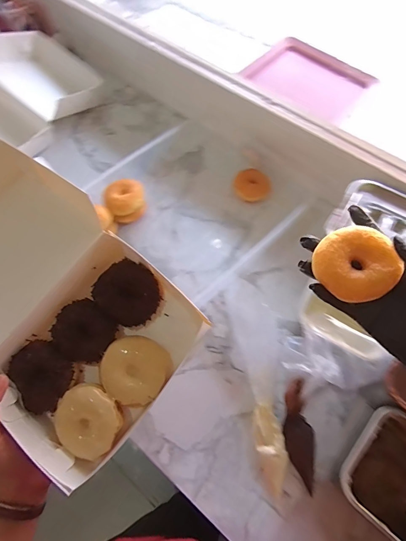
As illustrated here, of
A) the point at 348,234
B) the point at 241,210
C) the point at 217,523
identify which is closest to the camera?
the point at 348,234

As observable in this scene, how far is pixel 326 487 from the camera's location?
0.43 metres

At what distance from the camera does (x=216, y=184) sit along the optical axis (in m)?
0.63

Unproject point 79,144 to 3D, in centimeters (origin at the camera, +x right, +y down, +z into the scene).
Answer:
(-25.5, -26.1, 69.3)

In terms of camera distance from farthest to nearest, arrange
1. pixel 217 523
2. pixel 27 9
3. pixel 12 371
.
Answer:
pixel 27 9 → pixel 217 523 → pixel 12 371

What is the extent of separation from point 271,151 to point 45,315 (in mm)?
460

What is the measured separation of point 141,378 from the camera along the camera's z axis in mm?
340

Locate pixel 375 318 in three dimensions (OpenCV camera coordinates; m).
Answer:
(0.159, 0.045, 0.309)

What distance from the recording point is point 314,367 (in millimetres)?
406

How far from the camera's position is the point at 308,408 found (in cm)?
47.0

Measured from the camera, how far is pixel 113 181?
22.91 inches

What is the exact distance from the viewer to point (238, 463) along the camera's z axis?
447 millimetres

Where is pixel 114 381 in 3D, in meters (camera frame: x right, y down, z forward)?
(-0.089, 0.112, 0.336)

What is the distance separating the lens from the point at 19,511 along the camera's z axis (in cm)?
31.2

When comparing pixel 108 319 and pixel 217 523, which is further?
pixel 217 523

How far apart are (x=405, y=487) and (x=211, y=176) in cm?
54.5

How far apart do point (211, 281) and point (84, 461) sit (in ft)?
1.02

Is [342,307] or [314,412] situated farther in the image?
[314,412]

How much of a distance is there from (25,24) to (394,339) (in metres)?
0.98

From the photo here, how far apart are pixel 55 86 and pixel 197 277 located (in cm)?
59.0

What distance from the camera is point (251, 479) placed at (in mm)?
439

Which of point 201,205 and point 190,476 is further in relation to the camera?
point 201,205

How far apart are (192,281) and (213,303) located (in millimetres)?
51
